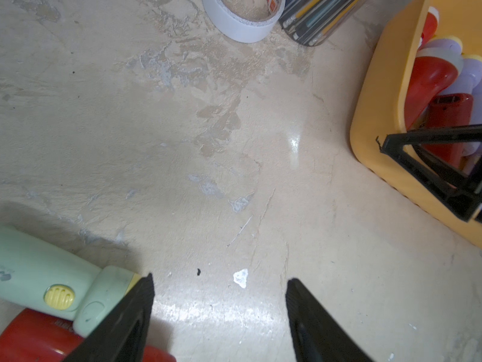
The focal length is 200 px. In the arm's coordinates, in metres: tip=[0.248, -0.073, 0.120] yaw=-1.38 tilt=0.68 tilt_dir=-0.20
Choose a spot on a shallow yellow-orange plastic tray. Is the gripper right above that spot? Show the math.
Shallow yellow-orange plastic tray: at (398, 40)
Going straight down, the gripper lands at: (191, 249)
Gap right in the picture ≈ 0.219 m
Gap up in the picture ≈ 0.207 m
Picture right, in the arm's axes = (cos(yaw), sin(yaw)) = (cos(-1.38), sin(-1.38)) = (0.190, -0.982)
Picture up, in the arm's axes = (-sin(yaw), cos(yaw)) = (0.982, 0.190)
Move = gap right × picture right + gap up × picture up = 0.219 × (0.190, -0.982) + 0.207 × (0.982, 0.190) = (0.245, -0.176) m
New position = tip + move = (0.248, -0.073) + (0.245, -0.176) = (0.493, -0.249) m
Length of the move = √(0.245² + (-0.176)²) = 0.302 m
Lined up (within 0.02 m)? 0.302 ≥ 0.02, so no
